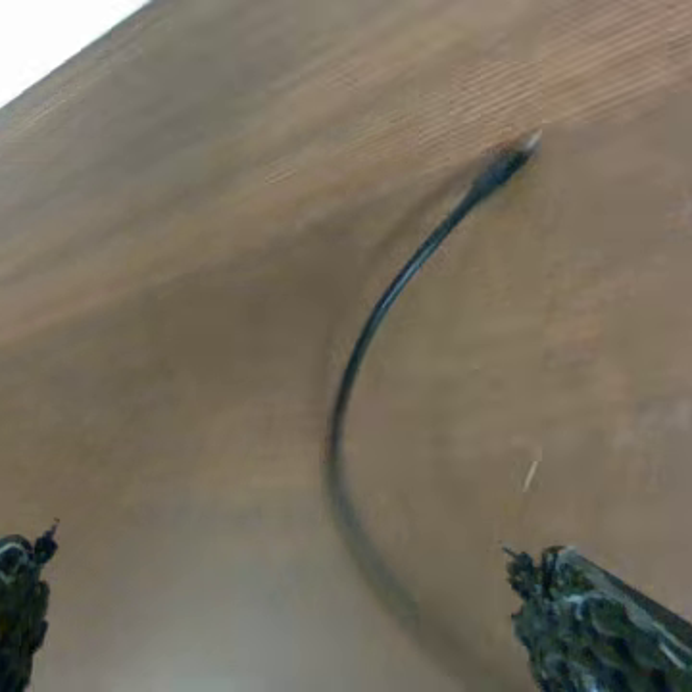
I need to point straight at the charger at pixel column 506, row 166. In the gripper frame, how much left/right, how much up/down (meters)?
right 0.080 meters and up 0.035 meters

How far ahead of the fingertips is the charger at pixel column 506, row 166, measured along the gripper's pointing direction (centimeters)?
~17.0 centimeters

